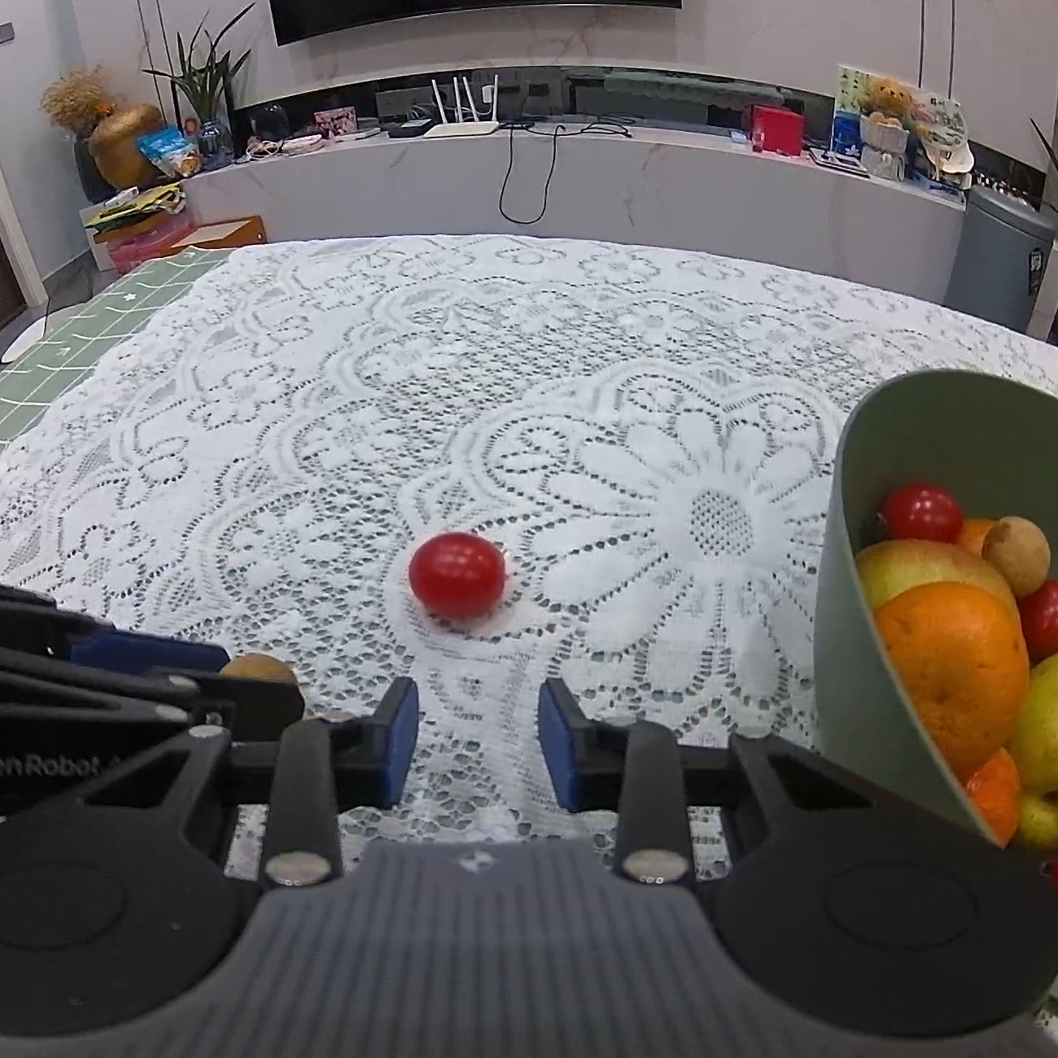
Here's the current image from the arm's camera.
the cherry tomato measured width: 3.4 cm
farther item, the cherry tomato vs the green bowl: The cherry tomato
